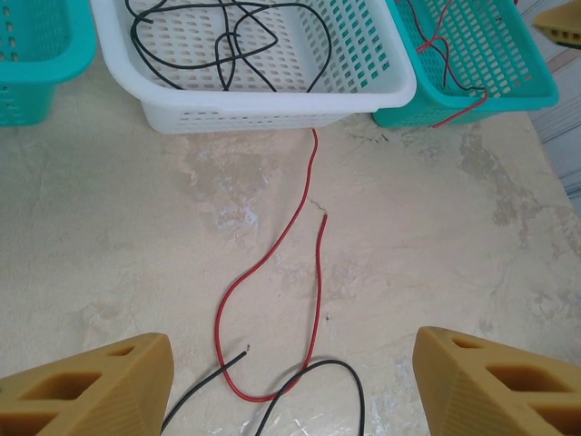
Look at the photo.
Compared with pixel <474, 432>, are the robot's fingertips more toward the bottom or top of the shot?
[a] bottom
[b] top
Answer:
[b] top
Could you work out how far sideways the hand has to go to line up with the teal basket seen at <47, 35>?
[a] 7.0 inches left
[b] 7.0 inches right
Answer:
[a] 7.0 inches left
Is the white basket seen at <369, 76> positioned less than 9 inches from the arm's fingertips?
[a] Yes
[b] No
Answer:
[b] No
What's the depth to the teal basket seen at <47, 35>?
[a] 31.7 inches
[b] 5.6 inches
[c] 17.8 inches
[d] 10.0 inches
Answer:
[d] 10.0 inches
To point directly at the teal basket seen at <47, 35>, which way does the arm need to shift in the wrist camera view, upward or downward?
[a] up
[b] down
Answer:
[a] up
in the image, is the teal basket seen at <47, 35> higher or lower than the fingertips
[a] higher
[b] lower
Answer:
[a] higher
